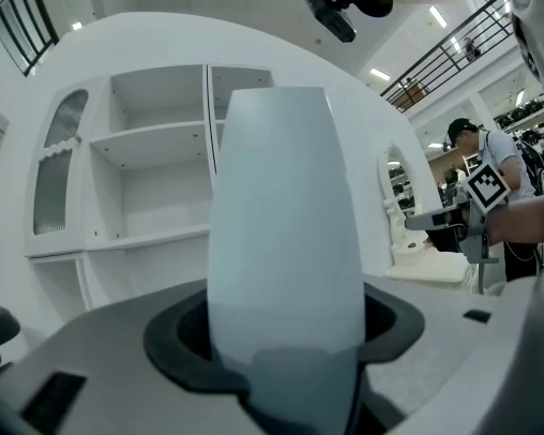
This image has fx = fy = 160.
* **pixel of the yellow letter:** No yellow letter in view.
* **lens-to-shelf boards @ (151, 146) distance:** 456 millimetres.
